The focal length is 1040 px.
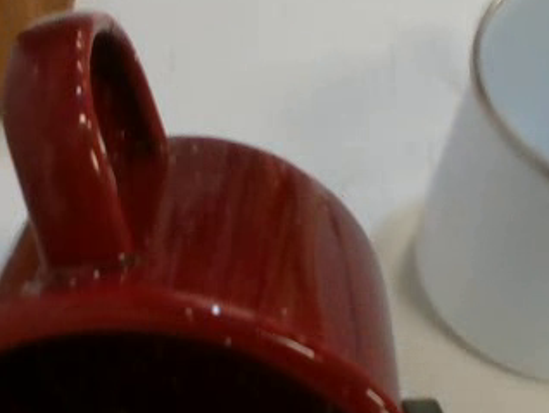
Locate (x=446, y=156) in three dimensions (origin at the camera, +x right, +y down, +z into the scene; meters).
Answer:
(0.053, -0.015, 0.328)

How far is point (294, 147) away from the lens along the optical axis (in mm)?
406

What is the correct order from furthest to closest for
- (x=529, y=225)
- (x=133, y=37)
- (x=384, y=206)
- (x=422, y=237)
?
1. (x=133, y=37)
2. (x=384, y=206)
3. (x=422, y=237)
4. (x=529, y=225)

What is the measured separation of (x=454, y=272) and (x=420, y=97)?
4.59 inches

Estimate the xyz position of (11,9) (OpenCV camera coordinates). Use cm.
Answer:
(-10.6, -8.0, 42.4)

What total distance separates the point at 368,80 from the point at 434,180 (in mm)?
100

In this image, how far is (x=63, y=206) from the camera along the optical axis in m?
0.133

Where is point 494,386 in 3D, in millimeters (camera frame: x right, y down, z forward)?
(72, 59, 345)

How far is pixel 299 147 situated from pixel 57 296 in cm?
28.6

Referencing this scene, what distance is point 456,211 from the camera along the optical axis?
1.047 feet

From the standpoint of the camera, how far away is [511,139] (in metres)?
0.278

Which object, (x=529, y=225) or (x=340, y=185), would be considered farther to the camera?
(x=340, y=185)

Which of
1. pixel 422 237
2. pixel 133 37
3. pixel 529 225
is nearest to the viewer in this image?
pixel 529 225

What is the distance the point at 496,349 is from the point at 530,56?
0.313ft

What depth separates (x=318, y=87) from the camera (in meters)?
0.429

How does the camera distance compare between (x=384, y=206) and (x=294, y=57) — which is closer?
(x=384, y=206)

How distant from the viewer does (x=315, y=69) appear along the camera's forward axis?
0.435m

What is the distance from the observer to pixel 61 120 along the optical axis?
0.435 feet

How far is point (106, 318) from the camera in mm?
125

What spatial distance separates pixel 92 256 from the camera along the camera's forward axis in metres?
0.134

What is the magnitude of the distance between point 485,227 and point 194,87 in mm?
158

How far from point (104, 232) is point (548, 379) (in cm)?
24.2

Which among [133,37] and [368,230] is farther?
[133,37]
